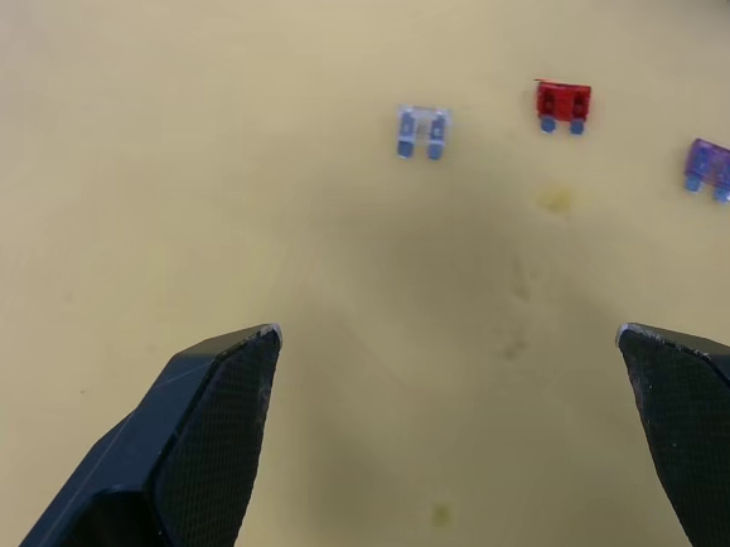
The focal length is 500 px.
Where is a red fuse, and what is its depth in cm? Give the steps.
Pixel: (564, 103)
Opposite edges: (536, 105), (590, 110)
Size in pixels = √((590 − 536)² + (110 − 105)²) = 54 px
Real size ≈ 1.8 cm
Distance from the camera = focal length × real size ÷ size in pixels = 500 × 1.8 ÷ 54 = 16.7 cm
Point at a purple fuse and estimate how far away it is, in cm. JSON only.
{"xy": [718, 168], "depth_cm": 16.0}
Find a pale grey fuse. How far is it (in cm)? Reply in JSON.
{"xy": [422, 130], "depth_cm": 16.6}
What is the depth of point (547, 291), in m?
0.14
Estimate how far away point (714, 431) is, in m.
0.07
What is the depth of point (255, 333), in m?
0.09
